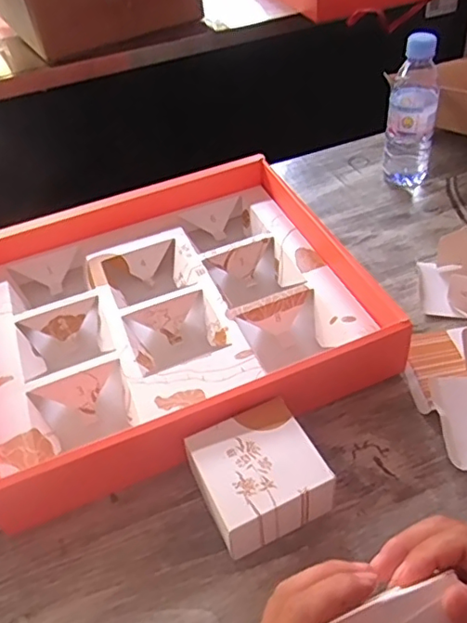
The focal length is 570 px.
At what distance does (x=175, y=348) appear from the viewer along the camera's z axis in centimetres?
57.2

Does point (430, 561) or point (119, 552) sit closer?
point (430, 561)

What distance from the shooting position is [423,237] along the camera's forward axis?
2.196ft

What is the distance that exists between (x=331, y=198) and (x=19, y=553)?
1.762ft

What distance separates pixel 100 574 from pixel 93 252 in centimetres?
36.7

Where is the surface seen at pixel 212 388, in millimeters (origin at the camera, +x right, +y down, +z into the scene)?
(-18, 67, 494)

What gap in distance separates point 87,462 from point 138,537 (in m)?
0.073

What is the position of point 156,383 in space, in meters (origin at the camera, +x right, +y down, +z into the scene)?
(-0.068, 0.064, 0.504)

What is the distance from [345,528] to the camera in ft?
1.421

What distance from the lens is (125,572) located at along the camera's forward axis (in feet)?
1.411

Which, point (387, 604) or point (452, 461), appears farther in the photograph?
point (452, 461)

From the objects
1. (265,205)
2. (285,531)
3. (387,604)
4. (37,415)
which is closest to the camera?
(387,604)

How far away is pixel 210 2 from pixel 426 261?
173.3 centimetres

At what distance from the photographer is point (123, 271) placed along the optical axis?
2.134ft

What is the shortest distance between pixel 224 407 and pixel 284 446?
0.194 feet

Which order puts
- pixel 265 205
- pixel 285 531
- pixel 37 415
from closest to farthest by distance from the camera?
pixel 285 531
pixel 37 415
pixel 265 205

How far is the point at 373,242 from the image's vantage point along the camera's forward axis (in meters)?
0.674

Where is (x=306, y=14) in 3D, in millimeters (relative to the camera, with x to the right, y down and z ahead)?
(133, -533, 1011)

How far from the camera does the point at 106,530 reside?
457mm

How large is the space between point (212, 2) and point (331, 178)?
1516 millimetres

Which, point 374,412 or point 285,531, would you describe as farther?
point 374,412

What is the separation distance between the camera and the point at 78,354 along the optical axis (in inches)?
23.26

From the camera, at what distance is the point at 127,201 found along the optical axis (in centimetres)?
69.3
